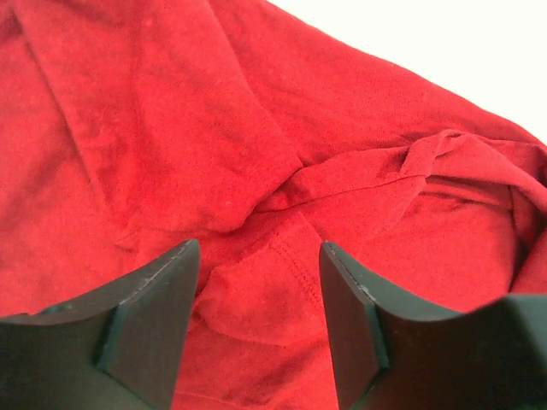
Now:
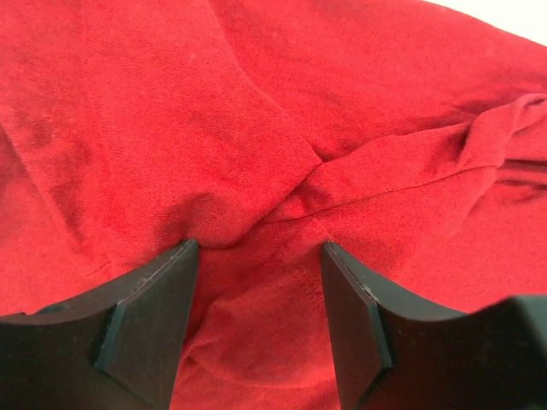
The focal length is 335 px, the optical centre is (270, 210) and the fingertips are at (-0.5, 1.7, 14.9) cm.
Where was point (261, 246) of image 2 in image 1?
[255, 229]
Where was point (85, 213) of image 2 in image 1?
[119, 192]
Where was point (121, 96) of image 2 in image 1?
[162, 105]
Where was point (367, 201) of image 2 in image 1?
[335, 196]
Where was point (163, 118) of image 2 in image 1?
[193, 123]
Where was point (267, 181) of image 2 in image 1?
[265, 175]
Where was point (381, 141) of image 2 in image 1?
[346, 154]
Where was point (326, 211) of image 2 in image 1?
[305, 204]
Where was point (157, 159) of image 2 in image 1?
[186, 153]
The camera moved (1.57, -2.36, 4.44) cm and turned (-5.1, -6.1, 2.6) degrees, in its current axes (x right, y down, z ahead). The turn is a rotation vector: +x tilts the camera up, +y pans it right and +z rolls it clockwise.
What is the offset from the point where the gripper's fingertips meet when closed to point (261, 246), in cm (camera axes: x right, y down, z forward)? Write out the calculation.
In image 1: (255, 229)
Lens distortion: small
Without the rotation = (255, 229) rotated by (5.1, 6.1, -2.6) degrees = (291, 199)
Shift in y = 199 - 246 = -47 px
Pixels from centre = 199 - 210 = -11 px
Depth = (focal length * move down - pixels from centre * move ahead) / shift = (335 * (-2.36) - (-11) * 4.44) / (-47) = (-790.6 - (-48.84)) / (-47) = -741.76 / (-47) = 15.8 cm
Right of the camera = (x - centre x) * depth / focal length = (261 - 270) * 15.8 / 335 = -0.4 cm
Down from the camera = (y - centre y) * depth / focal length = (246 - 210) * 15.8 / 335 = 1.7 cm
From the fingertips = (right, down, depth) - fingertips = (-0.4, 1.7, 15.8) - (-0.5, 1.7, 14.9) = (0.1, 0.0, 0.9) cm
Between the fingers? maybe
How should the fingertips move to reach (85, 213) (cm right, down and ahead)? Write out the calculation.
In image 1: (119, 192)
Lens distortion: small
Without the rotation = (119, 192) rotated by (5.1, 6.1, -2.6) degrees = (158, 169)
Shift in x = 158 - 85 = 73 px
Pixels from centre = 158 - 270 = -112 px
Depth = (focal length * move right - pixels from centre * move ahead) / shift = (335 * 1.57 - (-112) * 4.44) / 73 = (525.95 - (-497.28)) / 73 = 1023.23 / 73 = 14.0 cm
Right of the camera = (x - centre x) * depth / focal length = (85 - 270) * 14.0 / 335 = -7.7 cm
Down from the camera = (y - centre y) * depth / focal length = (213 - 210) * 14.0 / 335 = 0.1 cm
From the fingertips = (right, down, depth) - fingertips = (-7.7, 0.1, 14.0) - (-0.5, 1.7, 14.9) = (-7.2, -1.6, -0.9) cm
Between the fingers? no
